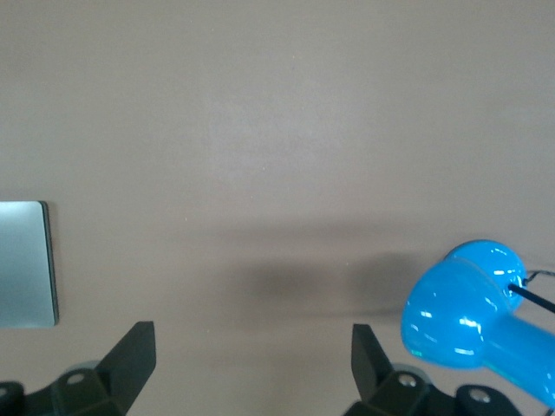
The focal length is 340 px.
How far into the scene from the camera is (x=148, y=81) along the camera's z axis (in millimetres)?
514

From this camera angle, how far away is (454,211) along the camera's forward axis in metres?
0.53

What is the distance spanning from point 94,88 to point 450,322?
571mm

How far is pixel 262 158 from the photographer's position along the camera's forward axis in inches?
20.61

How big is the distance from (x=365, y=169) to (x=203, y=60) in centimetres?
30.0

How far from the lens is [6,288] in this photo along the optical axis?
0.55 meters

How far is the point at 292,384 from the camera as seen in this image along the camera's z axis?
56.7 cm

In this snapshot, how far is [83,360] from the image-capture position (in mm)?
570

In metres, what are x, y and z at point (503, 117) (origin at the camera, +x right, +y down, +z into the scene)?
(0.342, -0.141, 0.508)

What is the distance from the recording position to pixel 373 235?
0.53 meters

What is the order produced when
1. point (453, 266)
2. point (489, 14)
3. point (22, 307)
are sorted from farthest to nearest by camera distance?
point (22, 307) > point (489, 14) > point (453, 266)

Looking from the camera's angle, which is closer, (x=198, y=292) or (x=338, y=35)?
(x=338, y=35)

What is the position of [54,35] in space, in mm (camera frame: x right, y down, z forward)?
(-346, -266, 510)

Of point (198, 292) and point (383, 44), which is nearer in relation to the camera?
point (383, 44)

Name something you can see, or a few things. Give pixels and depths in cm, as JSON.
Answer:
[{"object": "lamp", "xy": [473, 317], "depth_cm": 29.6}, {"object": "laptop", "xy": [24, 263], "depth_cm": 54.3}]

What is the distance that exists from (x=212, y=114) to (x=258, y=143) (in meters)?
0.08

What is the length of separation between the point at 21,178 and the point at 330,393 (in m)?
0.62

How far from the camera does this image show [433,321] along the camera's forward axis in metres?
0.31
